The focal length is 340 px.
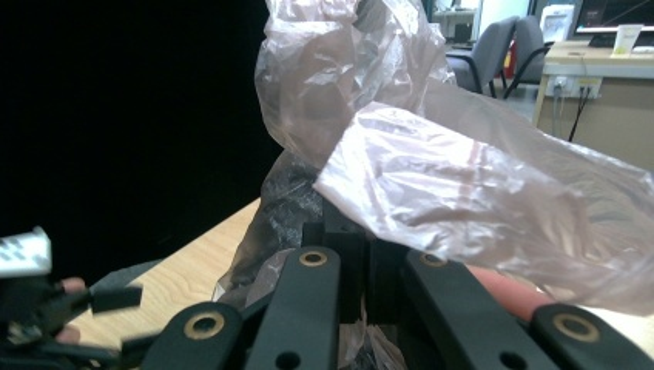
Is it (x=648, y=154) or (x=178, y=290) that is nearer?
(x=178, y=290)

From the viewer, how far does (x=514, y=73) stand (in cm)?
383.9

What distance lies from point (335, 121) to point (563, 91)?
160.3 centimetres

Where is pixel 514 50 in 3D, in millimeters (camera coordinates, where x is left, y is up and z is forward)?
(-2119, 1526, 3727)

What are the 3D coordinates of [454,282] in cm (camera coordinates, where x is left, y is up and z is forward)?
(-2.5, -1.9, 6.5)

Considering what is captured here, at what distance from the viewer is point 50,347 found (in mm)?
220

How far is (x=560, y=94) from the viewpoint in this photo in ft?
4.457

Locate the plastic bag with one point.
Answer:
[431,178]

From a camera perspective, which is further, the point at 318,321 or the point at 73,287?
the point at 73,287

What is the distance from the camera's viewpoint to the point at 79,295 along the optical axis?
0.279 m

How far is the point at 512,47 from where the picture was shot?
3663 millimetres

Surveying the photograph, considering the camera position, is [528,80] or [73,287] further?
[528,80]

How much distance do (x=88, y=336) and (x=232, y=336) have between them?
1.509 feet

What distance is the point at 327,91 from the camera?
118 mm

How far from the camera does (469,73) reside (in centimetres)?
317.6

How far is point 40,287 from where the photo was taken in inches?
8.96

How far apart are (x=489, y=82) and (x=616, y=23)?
219.4cm

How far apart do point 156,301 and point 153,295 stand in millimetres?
14
